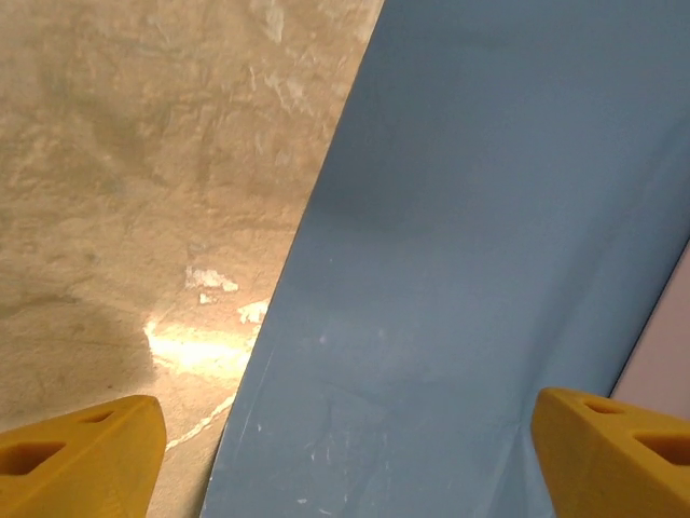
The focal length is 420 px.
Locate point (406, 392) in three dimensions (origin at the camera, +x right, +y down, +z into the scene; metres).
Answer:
(0.024, 0.049, 0.150)

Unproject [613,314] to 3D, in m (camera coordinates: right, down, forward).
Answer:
(0.133, 0.028, 0.202)

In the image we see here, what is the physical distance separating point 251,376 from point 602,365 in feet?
0.609

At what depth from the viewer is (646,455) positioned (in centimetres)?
6.3

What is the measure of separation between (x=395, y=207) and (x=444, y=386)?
7.7 centimetres

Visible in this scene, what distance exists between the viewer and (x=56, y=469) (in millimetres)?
62

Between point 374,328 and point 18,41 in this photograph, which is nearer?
point 18,41

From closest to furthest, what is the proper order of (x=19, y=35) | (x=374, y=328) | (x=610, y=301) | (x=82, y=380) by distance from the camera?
1. (x=19, y=35)
2. (x=82, y=380)
3. (x=374, y=328)
4. (x=610, y=301)

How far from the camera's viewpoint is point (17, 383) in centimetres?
9.1

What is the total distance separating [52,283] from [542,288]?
0.539ft

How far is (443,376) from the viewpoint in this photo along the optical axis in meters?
0.157

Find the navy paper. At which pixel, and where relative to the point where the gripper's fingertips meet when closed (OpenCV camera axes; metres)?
[464,270], offset (0.042, -0.029, 0.051)

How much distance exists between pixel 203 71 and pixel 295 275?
0.179 feet

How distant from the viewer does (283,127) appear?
3.99 inches

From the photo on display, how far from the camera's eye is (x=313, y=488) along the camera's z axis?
5.66 inches

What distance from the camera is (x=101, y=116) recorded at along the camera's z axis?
3.29 inches

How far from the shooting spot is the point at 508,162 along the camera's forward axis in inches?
5.46

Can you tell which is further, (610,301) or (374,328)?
(610,301)
